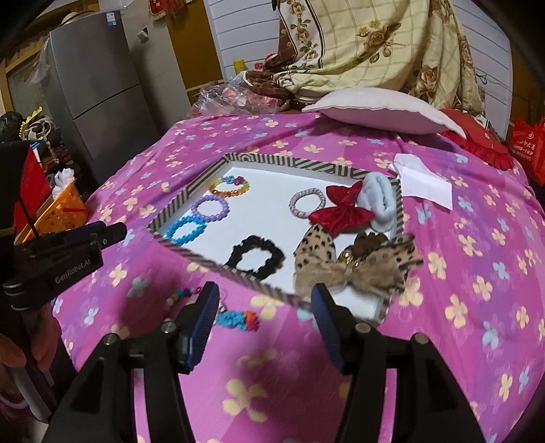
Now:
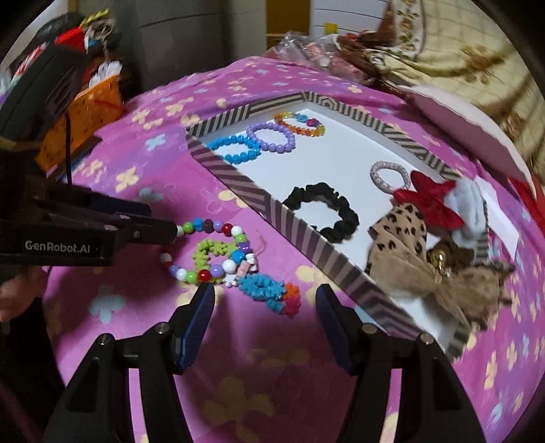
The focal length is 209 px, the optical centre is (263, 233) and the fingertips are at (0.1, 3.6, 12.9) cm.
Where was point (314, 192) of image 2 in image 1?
[248, 244]
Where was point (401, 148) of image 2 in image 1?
[313, 172]
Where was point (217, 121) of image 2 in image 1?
[167, 210]
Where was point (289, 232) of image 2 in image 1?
[237, 280]
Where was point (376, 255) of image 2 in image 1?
[297, 273]
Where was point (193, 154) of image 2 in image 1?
[160, 242]
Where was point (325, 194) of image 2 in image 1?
[255, 243]
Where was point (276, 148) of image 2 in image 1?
[215, 217]
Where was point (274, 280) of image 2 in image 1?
[237, 312]
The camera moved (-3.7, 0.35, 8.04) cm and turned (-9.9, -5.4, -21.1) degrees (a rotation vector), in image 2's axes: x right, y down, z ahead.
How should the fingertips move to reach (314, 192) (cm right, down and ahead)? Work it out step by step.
In image 1: (248, 244)
Lens distortion: too large to triangulate
Depth by eye ≈ 18.1 cm
Right of the camera ≈ 4.7 cm
Down from the camera ≈ -3.6 cm
Offset = (right, down, depth) - fingertips = (4.7, -3.6, 18.1) - (0.1, 3.6, 12.9) = (4.6, -7.2, 5.2) cm
If I closed now, would that point be between the fingertips? no
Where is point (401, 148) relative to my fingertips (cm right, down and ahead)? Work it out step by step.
In image 1: (313, 172)
Lens distortion: too large to triangulate
Depth by eye ≈ 22.9 cm
Right of the camera ≈ 19.5 cm
Down from the camera ≈ -11.9 cm
Offset = (right, down, depth) - fingertips = (19.5, -11.9, 22.9) - (0.1, 3.6, 12.9) = (19.4, -15.5, 10.0) cm
If I closed now, would that point be between the fingertips? no
